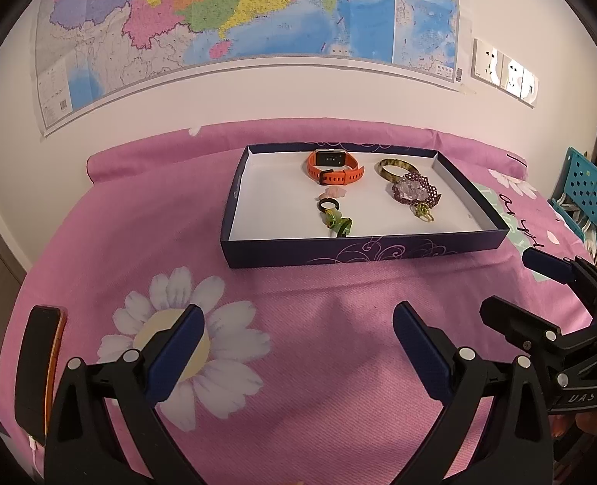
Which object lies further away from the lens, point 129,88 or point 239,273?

point 129,88

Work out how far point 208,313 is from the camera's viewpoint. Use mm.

160 mm

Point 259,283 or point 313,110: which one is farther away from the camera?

point 313,110

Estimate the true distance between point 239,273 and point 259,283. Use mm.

20 mm

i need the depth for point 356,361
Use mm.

136 mm

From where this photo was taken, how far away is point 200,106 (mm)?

322 mm

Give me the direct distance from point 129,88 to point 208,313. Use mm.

414 mm

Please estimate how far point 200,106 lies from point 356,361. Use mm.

410 mm

